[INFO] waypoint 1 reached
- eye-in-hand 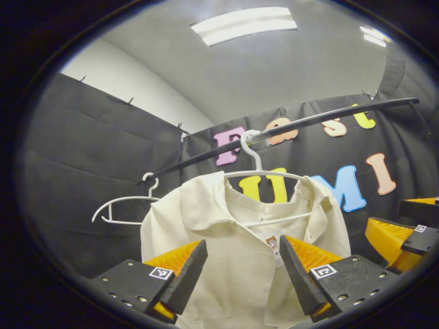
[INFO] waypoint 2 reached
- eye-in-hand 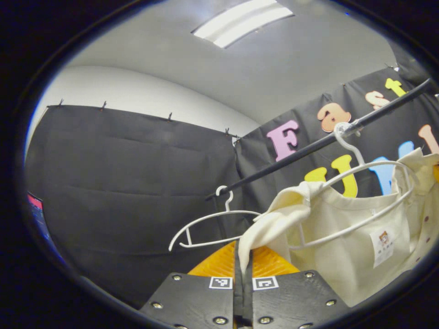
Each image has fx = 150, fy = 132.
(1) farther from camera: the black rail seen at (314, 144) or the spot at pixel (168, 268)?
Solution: the spot at pixel (168, 268)
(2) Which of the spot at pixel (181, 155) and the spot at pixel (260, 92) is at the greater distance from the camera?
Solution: the spot at pixel (260, 92)
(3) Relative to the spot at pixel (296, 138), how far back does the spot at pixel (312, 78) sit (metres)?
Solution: roughly 0.857 metres
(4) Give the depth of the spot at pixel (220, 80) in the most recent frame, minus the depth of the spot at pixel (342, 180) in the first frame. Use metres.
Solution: 1.537 metres
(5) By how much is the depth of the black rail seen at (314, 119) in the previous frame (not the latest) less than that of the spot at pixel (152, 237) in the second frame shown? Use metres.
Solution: 0.422 metres
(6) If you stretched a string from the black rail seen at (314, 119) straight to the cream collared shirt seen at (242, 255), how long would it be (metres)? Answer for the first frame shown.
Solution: roughly 0.289 metres
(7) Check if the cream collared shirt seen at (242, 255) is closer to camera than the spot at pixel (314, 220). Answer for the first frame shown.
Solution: yes
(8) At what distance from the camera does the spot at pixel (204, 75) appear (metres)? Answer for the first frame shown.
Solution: roughly 2.060 metres
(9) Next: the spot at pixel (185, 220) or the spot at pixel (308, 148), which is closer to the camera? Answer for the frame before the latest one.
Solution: the spot at pixel (185, 220)
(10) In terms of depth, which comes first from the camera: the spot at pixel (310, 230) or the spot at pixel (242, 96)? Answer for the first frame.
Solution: the spot at pixel (310, 230)
